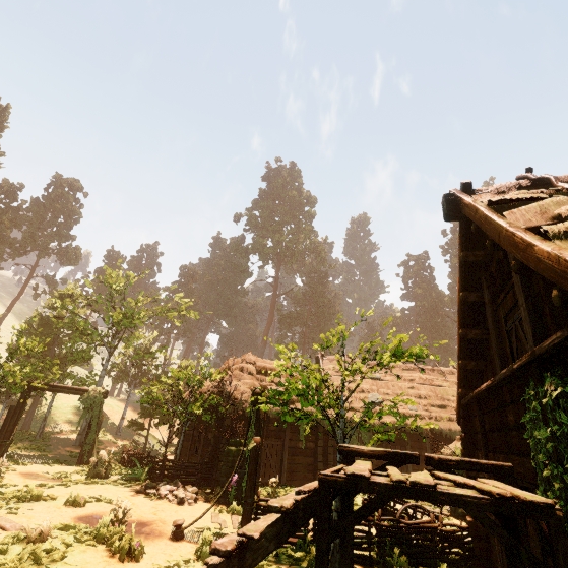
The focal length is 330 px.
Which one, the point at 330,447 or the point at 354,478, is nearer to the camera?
the point at 354,478

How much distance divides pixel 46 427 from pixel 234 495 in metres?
29.8

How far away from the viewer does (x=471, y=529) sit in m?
7.95

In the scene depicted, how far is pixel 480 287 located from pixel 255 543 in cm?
715

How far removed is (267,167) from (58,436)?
60.7 m

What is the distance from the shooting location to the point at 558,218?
4395 mm

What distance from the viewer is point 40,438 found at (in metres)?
24.5

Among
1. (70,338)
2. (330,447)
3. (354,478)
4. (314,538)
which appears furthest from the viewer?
(70,338)

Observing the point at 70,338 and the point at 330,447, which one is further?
the point at 70,338

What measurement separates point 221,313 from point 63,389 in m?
46.2

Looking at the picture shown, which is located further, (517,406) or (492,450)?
(492,450)

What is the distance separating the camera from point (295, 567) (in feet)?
23.1

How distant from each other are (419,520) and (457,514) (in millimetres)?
7422

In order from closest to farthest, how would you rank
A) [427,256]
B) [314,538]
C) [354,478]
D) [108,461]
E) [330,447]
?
[354,478], [314,538], [108,461], [330,447], [427,256]

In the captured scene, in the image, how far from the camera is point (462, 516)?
514 inches

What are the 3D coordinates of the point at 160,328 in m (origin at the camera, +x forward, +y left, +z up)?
(52.77, 19.98, -7.09)

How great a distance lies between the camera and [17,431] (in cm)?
2764

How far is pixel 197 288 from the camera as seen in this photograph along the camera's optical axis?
67112 mm

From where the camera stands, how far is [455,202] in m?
7.24

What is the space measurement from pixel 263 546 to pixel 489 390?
202 inches

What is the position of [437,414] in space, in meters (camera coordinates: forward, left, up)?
(20.41, -9.47, -7.98)

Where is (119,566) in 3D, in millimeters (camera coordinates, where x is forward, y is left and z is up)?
(6394, 3121, -5337)

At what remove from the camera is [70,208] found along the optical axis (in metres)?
49.7
